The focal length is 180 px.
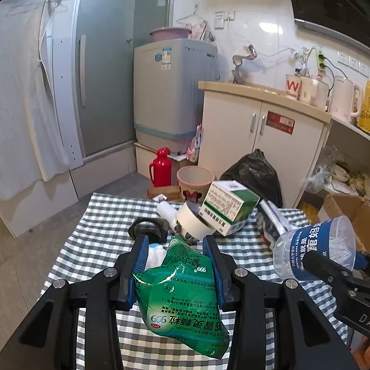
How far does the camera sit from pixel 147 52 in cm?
87.9

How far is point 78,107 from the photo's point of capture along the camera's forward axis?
2.970 ft

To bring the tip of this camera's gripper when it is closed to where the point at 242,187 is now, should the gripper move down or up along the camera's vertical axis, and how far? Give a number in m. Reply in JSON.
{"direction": "up", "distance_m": 0.038}

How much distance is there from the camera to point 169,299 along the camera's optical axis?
0.220ft

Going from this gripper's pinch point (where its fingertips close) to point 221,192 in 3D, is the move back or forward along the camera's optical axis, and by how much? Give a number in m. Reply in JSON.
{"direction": "forward", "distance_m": 0.186}

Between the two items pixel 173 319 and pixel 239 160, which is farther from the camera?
pixel 239 160

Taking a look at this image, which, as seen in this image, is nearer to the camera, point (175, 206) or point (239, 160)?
point (175, 206)

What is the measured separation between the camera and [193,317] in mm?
63

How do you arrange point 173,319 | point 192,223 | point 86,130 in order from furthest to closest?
1. point 86,130
2. point 192,223
3. point 173,319

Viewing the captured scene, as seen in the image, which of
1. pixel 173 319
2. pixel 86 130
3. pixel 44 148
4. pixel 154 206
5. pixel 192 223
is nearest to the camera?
pixel 173 319

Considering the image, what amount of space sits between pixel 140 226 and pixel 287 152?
79.6cm

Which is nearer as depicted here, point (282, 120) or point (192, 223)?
point (192, 223)

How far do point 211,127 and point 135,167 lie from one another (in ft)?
2.645

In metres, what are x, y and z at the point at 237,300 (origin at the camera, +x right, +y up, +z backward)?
(0.023, -0.049, -0.061)

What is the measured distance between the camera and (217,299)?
6.8 centimetres

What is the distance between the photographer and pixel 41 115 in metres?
0.667

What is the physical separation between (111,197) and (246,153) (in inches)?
30.45

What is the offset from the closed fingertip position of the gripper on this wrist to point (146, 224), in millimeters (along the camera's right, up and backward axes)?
(-64, -32, -189)

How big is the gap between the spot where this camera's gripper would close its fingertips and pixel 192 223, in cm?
17.1

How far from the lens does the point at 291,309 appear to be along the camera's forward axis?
46 millimetres

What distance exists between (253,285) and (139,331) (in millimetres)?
216

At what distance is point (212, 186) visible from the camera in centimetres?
32.9

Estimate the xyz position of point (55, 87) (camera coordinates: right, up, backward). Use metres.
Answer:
(-0.743, 0.596, -0.709)

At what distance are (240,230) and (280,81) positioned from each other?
113.3 centimetres

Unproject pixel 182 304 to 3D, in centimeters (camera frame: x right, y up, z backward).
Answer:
(-0.1, -5.4, -6.6)

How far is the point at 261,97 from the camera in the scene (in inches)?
28.62

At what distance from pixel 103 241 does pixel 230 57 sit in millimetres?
1406
